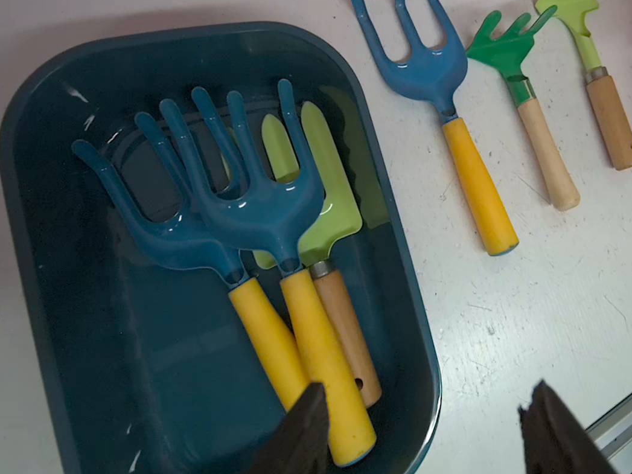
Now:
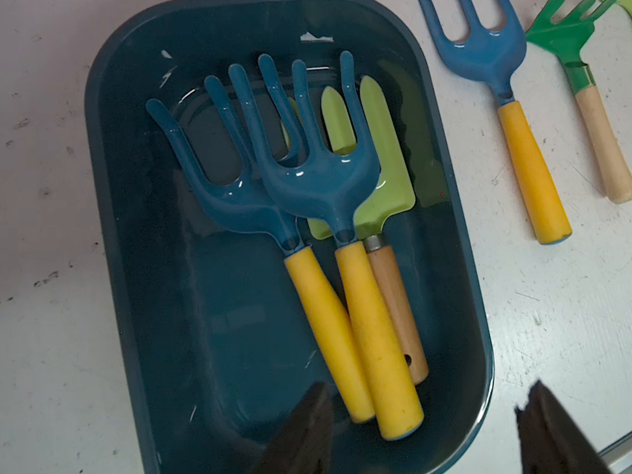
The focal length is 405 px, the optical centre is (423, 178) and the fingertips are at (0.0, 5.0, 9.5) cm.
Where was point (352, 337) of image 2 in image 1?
[301, 366]
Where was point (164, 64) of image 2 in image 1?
[88, 105]
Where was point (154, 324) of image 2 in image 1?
[86, 371]
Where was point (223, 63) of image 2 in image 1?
[153, 99]
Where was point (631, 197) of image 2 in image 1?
[574, 204]
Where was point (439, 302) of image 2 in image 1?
[390, 321]
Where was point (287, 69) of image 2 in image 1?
[222, 100]
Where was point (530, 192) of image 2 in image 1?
[477, 206]
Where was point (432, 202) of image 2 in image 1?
[377, 223]
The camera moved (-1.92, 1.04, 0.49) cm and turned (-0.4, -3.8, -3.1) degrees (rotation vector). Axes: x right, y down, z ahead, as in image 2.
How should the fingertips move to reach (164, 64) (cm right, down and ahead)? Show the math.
Match in image 1: (88, 105)
Lens distortion: small
With the camera's turn undone = (88, 105) rotated by (0.4, 3.8, 3.1) degrees = (135, 89)
Disparity in x = 135 - 164 = -29 px
Pixels from centre = 135 - 423 = -288 px
Depth = (focal length × move right - pixels from centre × move ahead) / disparity = (405 × (-1.92) - (-288) × 0.49) / (-29) = (-777.6 - (-141.12)) / (-29) = -636.48 / (-29) = 21.9 cm
Right of the camera ≈ -14.0 cm
Down from the camera ≈ -5.8 cm
From the fingertips = (right, down, depth) - fingertips = (-14.0, -5.8, 21.9) - (0.0, 5.0, 9.5) = (-14.0, -10.8, 12.4) cm
Between the fingers? no
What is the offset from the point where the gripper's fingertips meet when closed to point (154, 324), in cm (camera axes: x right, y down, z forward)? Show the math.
Match in image 1: (86, 371)
Lens distortion: small
With the camera's turn undone = (86, 371) rotated by (0.4, 3.8, 3.1) degrees = (121, 341)
Disparity in x = 121 - 154 = -33 px
Pixels from centre = 121 - 423 = -302 px
Depth = (focal length × move right - pixels from centre × move ahead) / disparity = (405 × (-1.92) - (-302) × 0.49) / (-33) = (-777.6 - (-147.98)) / (-33) = -629.62 / (-33) = 19.1 cm
Right of the camera ≈ -12.7 cm
Down from the camera ≈ 6.5 cm
From the fingertips = (right, down, depth) - fingertips = (-12.7, 6.5, 19.1) - (0.0, 5.0, 9.5) = (-12.7, 1.5, 9.6) cm
Between the fingers? no
